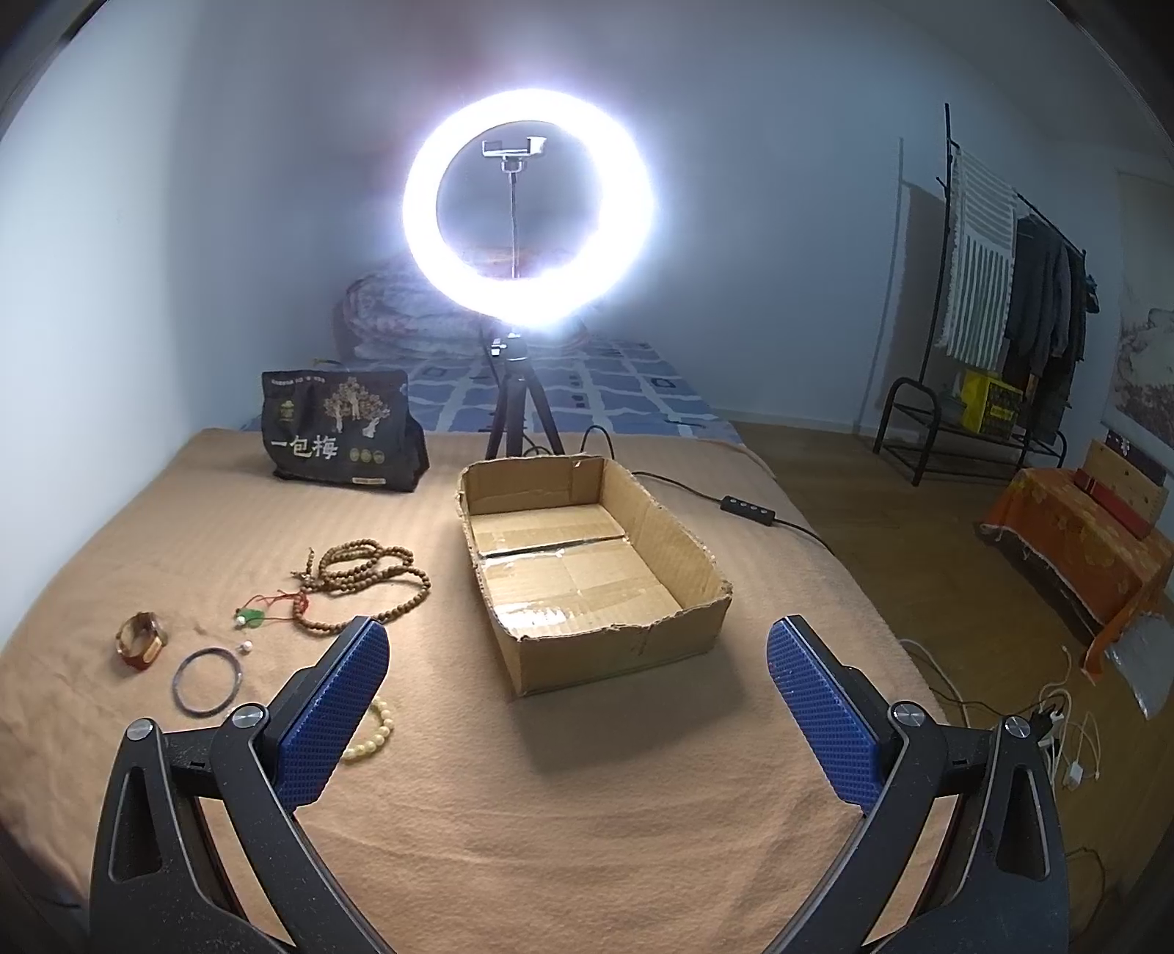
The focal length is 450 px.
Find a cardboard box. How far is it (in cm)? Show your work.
Pixel: (596, 584)
Edges: (480, 584), (690, 534)
Apparent size = √((690 - 480)² + (584 - 534)²) = 216 px
True size ≈ 19.1 cm
Depth = focal length · true size / apparent size = 450 · 19.1 / 216 = 39.8 cm
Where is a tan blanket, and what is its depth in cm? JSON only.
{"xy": [658, 809], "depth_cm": 22.0}
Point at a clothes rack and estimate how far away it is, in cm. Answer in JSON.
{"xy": [923, 459], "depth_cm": 141.1}
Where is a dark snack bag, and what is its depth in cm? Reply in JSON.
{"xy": [328, 425], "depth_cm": 51.3}
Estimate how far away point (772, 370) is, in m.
1.813
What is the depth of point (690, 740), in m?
0.265
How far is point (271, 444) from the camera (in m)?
0.514
